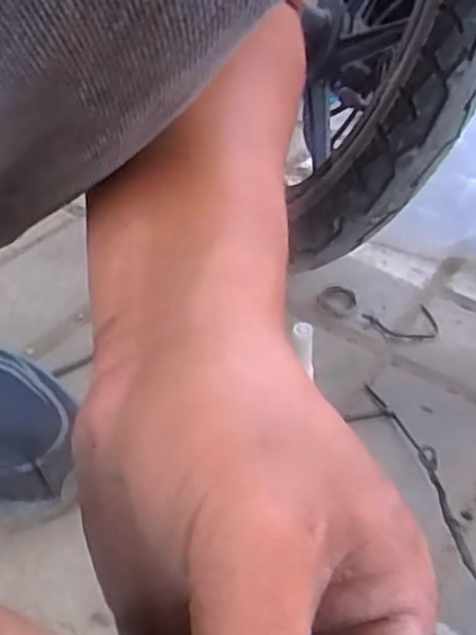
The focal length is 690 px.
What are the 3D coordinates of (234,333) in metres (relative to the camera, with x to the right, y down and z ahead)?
(-0.001, 0.004, 0.156)

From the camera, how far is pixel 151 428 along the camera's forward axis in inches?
5.49

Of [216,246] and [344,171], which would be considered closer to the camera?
[216,246]

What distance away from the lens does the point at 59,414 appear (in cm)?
38.6

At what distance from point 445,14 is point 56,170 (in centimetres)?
27.5

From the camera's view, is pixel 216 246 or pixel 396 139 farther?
pixel 396 139

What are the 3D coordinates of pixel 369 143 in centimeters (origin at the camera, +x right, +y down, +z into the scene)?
(7.8, -10.2, 41.2)

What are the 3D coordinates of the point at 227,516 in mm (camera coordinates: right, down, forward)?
(-2, 35, 120)

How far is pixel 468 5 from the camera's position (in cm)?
37.6

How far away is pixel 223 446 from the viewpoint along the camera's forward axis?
129 mm

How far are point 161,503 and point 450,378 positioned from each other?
15.97 inches

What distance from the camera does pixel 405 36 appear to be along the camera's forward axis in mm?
409

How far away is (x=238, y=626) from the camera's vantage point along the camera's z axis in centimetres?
11.3

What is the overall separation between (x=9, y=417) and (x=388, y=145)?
0.872ft

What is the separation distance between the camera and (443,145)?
1.325 ft

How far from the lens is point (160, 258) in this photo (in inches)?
7.41

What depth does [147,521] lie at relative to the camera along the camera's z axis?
0.134m

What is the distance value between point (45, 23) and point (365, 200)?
317 mm

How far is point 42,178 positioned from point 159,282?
5.2 cm

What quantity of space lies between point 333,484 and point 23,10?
0.106 meters
